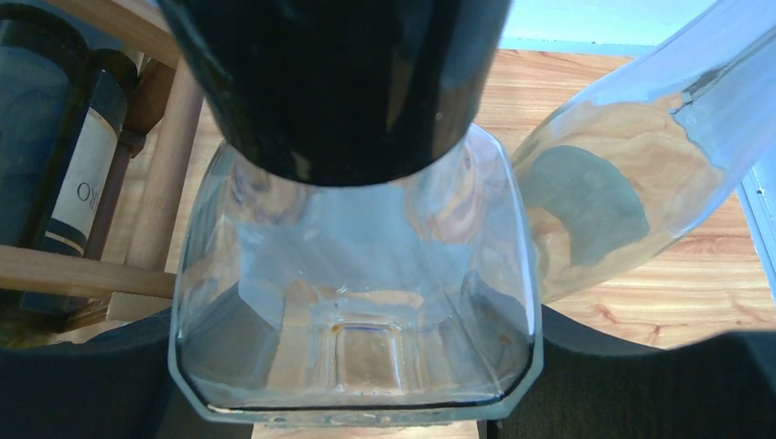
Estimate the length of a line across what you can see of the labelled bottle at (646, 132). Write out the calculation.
Physical size ≈ 6.7 cm
Edge pixels: (609, 75), (703, 218)
Size in pixels = √((703 − 609)² + (218 − 75)²) = 171 px
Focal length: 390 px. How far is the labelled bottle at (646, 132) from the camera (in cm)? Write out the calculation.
Distance from the camera = focal length × physical size ÷ size in pixels = 390 × 6.7 ÷ 171 = 15.3 cm
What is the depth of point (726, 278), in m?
0.315
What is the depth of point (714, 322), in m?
0.301
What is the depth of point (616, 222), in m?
0.166
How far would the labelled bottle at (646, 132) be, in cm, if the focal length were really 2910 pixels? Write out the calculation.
Distance from the camera = focal length × physical size ÷ size in pixels = 2910 × 6.7 ÷ 171 = 114.0 cm
